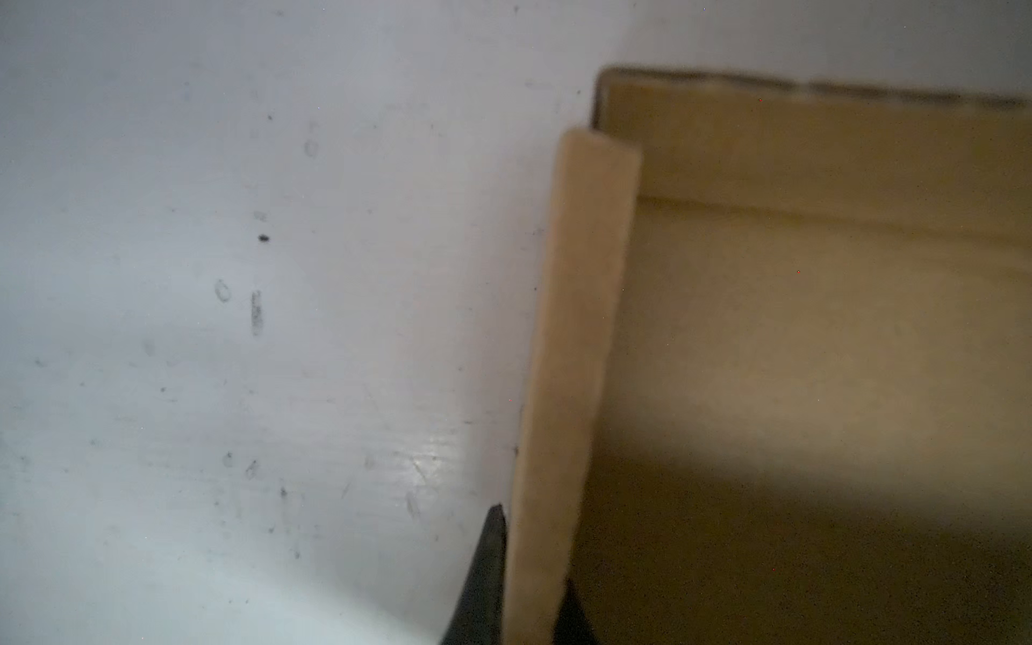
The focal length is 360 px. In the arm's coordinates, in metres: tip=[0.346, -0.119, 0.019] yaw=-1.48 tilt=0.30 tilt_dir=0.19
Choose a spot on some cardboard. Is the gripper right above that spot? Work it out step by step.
Cardboard: at (801, 433)
Where the gripper would land: (515, 495)
Offset right in the picture ≈ 0.071 m
Offset up in the picture ≈ 0.023 m
Picture right, in the arm's axes = (cos(yaw), sin(yaw)) = (cos(-1.48), sin(-1.48)) = (0.091, -0.996)
Picture up, in the arm's axes = (-sin(yaw), cos(yaw)) = (0.996, 0.091)
Move = offset right × picture right + offset up × picture up = 0.071 × (0.091, -0.996) + 0.023 × (0.996, 0.091) = (0.029, -0.069) m
Target = tip + move = (0.346, -0.119) + (0.029, -0.069) = (0.375, -0.188) m
Distance to move = √(0.029² + (-0.069)²) = 0.075 m
Lined up (within 0.02 m)? 0.075 ≥ 0.02, so no
